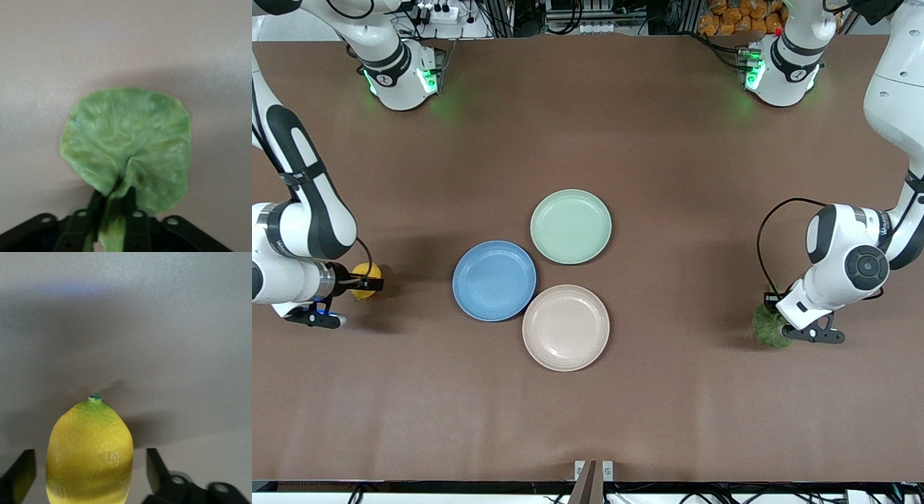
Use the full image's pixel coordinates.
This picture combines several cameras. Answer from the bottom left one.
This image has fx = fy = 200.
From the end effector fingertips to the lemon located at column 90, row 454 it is 1.8 inches.
